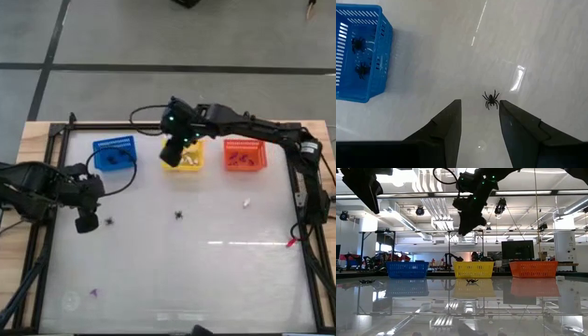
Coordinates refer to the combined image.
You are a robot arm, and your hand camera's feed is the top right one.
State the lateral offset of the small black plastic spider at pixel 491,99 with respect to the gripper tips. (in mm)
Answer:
right 33mm
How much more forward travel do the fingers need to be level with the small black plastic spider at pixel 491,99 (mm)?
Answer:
approximately 153mm
